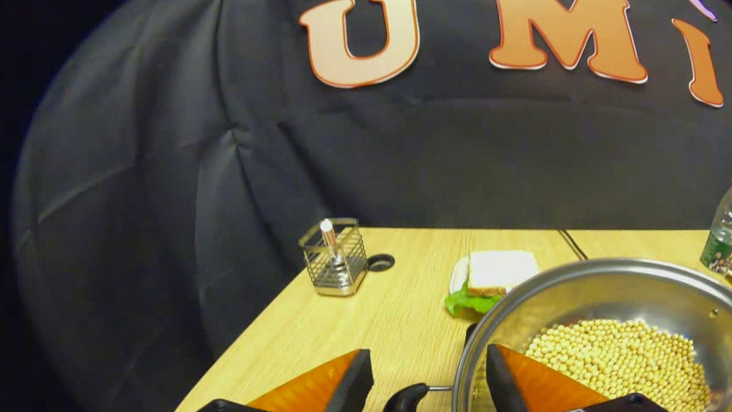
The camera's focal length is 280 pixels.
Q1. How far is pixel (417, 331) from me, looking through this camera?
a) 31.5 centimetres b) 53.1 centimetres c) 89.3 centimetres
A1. a

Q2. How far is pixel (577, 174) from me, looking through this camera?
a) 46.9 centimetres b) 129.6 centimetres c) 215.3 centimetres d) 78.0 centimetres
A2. a

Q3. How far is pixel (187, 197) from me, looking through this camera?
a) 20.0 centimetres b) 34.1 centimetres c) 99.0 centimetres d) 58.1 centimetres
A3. d

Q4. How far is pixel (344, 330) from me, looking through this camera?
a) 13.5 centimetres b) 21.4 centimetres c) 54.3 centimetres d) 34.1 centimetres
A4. d

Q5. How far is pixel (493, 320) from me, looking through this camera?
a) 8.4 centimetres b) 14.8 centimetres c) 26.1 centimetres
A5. b

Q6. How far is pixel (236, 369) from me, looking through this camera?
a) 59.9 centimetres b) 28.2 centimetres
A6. b

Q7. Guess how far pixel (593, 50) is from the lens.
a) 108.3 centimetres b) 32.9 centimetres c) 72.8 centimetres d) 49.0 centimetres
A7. b

